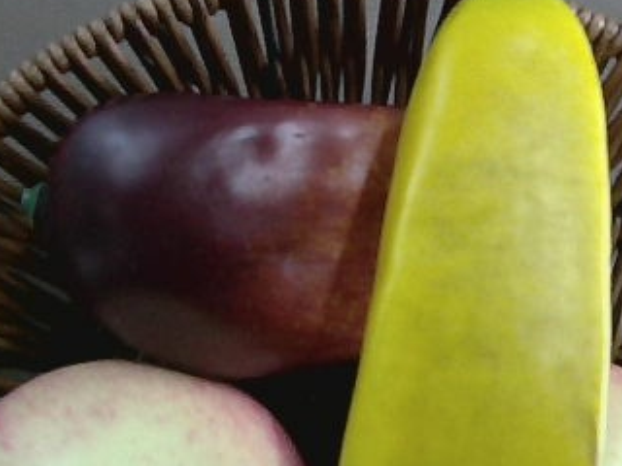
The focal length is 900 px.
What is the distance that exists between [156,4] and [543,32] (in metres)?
0.087

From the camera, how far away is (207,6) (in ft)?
0.634

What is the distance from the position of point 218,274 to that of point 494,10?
0.226ft

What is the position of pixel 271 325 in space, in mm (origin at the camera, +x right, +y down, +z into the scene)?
(-7, 17, 170)

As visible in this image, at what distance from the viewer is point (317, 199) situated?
0.168 m

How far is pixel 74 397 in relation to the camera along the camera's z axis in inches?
6.52

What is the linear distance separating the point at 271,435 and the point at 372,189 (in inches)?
1.92

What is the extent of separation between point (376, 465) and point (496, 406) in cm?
1.9

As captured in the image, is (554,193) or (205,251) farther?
(205,251)

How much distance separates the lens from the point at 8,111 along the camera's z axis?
0.619ft

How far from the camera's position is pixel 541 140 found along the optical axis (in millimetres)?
135

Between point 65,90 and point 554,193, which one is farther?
point 65,90

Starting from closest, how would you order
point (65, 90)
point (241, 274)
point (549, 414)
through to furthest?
point (549, 414), point (241, 274), point (65, 90)

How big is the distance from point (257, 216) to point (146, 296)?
1.08 inches

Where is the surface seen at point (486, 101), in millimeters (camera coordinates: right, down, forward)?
(27, -20, 137)

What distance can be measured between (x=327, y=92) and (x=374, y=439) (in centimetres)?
10.5

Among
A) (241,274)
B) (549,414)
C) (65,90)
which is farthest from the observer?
(65,90)

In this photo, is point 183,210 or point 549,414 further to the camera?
point 183,210

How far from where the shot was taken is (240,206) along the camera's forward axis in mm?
167

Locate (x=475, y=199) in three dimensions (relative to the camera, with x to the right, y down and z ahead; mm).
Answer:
(24, -5, 133)

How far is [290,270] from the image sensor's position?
0.168 m

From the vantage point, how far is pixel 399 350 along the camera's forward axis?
13.0 centimetres

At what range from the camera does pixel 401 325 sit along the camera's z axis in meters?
0.131
